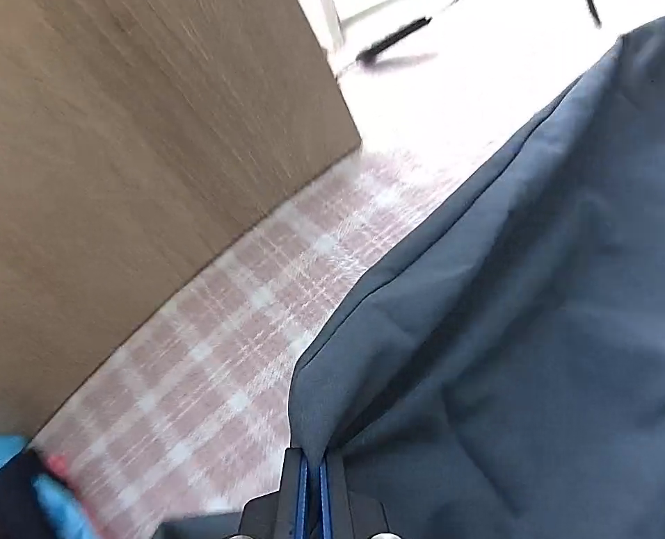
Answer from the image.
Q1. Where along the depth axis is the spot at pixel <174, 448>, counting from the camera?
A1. about 22.9 centimetres

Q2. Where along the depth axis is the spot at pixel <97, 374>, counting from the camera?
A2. about 26.2 centimetres

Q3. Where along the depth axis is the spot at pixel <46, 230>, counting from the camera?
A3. about 19.3 centimetres

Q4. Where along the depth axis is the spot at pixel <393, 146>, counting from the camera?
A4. about 29.3 centimetres

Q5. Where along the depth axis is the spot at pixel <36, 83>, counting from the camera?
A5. about 15.3 centimetres

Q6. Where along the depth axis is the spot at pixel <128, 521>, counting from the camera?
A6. about 21.1 centimetres

